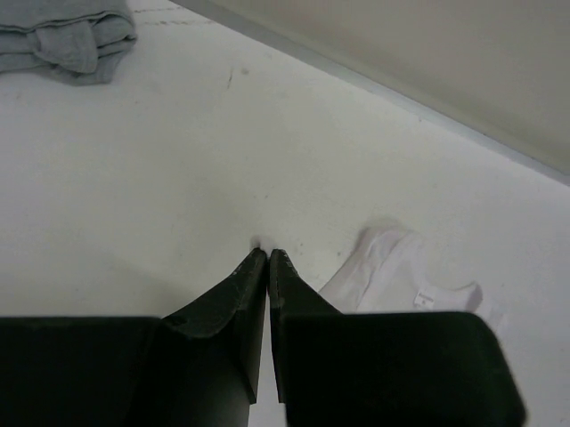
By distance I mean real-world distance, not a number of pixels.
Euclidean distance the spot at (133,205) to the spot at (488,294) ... 378 millimeters.
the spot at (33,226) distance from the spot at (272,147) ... 230 millimeters.
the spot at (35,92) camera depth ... 323 millimeters.
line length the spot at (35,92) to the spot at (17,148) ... 59 millimeters.
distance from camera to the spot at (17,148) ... 307 millimeters.
